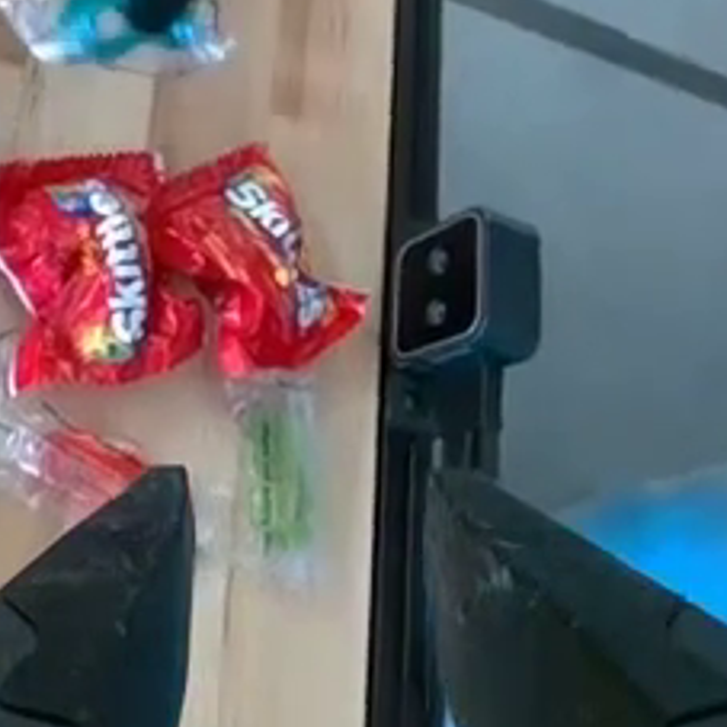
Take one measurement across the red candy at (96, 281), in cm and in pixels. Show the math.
Actual span: about 7.2 cm
Opposite edges: (77, 158), (112, 383)
Span in pixels = sqrt((112 - 77)^2 + (383 - 158)^2) = 228 px
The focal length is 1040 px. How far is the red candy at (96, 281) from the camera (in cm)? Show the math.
Depth = focal length * actual span / span in pixels = 1040 * 7.2 / 228 = 32.8 cm
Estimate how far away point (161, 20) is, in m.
0.30
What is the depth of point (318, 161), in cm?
38.0
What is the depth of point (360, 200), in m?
0.38
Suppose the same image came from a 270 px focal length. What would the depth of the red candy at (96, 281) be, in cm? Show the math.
Depth = focal length * actual span / span in pixels = 270 * 7.2 / 228 = 8.5 cm
